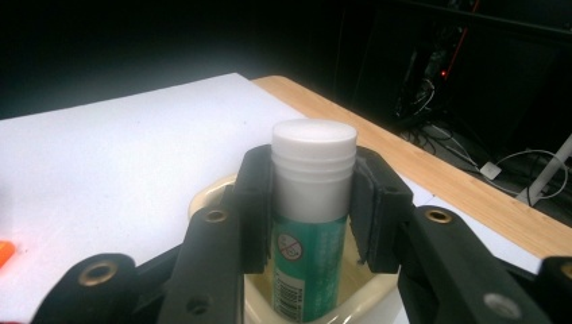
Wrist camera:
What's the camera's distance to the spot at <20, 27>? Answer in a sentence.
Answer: Relative to the camera, the spot at <20, 27> sits at a depth of 51.1 cm.
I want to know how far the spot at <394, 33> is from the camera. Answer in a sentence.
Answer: The spot at <394, 33> has a depth from the camera of 121.8 cm.
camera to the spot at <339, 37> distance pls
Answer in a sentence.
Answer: The spot at <339, 37> is at a depth of 132.1 cm.
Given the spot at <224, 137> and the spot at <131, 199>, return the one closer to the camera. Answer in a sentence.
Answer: Measured from the camera, the closer of the spot at <224, 137> and the spot at <131, 199> is the spot at <131, 199>.
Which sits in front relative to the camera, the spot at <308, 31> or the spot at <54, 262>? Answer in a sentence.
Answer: Between the spot at <54, 262> and the spot at <308, 31>, the nearer to the camera turns out to be the spot at <54, 262>.
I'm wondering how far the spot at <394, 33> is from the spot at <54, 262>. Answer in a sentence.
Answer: The distance of the spot at <54, 262> from the spot at <394, 33> is about 133.2 cm.
